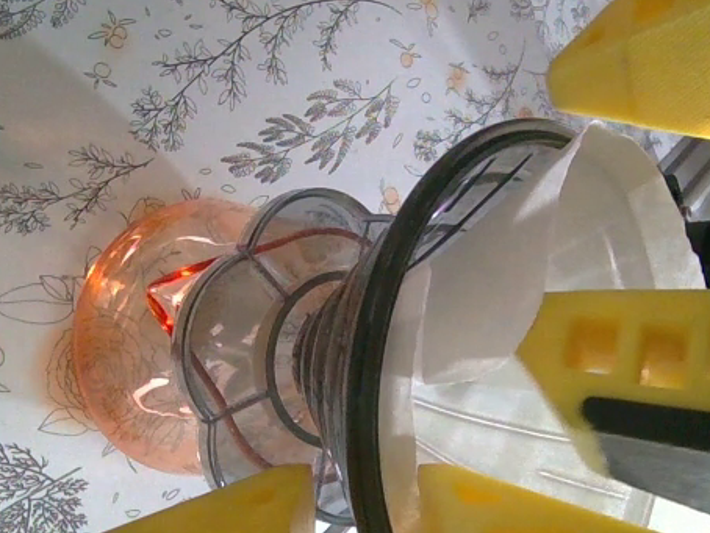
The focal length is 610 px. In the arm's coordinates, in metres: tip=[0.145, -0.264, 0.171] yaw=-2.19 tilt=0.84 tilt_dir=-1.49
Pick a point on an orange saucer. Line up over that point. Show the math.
Orange saucer: pixel (110, 363)
Going straight down, the gripper lands at: (368, 491)
Error right in the image ≈ 0.011 m (as if seen from straight overhead; perspective puts the point's pixel left of the landing spot)
Error up in the image ≈ 0.007 m
Image right, in the arm's axes = (cos(yaw), sin(yaw)) = (cos(-2.19), sin(-2.19)) = (-0.580, -0.814)
Image up, in the arm's axes = (-sin(yaw), cos(yaw)) = (0.814, -0.580)
Move = error right * image right + error up * image up = 0.011 * (-0.580, -0.814) + 0.007 * (0.814, -0.580) = (-0.001, -0.013) m
Goal = tip + move = (0.145, -0.264) + (-0.001, -0.013) = (0.144, -0.277) m
Length of the move = sqrt((-0.001)^2 + (-0.013)^2) = 0.013 m
Lined up already (within 0.02 m)? 0.013 < 0.02, so yes
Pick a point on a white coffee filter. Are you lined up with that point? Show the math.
White coffee filter: pixel (587, 238)
Going straight down, the gripper lands at: (368, 491)
Error right in the image ≈ 0.067 m
Error up in the image ≈ 0.042 m
Image right, in the arm's axes = (cos(yaw), sin(yaw)) = (cos(-2.19), sin(-2.19)) = (-0.580, -0.814)
Image up, in the arm's axes = (-sin(yaw), cos(yaw)) = (0.814, -0.580)
Move = error right * image right + error up * image up = 0.067 * (-0.580, -0.814) + 0.042 * (0.814, -0.580) = (-0.005, -0.079) m
Goal = tip + move = (0.145, -0.264) + (-0.005, -0.079) = (0.140, -0.343) m
Length of the move = sqrt((-0.005)^2 + (-0.079)^2) = 0.079 m
Lined up (within 0.02 m)? 0.079 >= 0.02, so no
